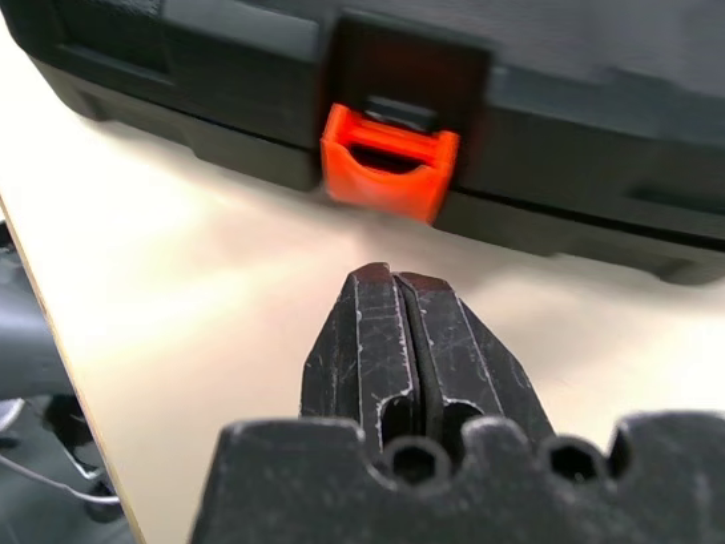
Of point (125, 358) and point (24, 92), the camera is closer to point (125, 358).
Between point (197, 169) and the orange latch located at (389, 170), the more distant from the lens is point (197, 169).
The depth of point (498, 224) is 14 cm.
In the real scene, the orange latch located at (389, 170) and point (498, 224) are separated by 3 cm, point to point.
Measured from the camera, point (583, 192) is 12 cm away.
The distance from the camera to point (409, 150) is 12 cm.
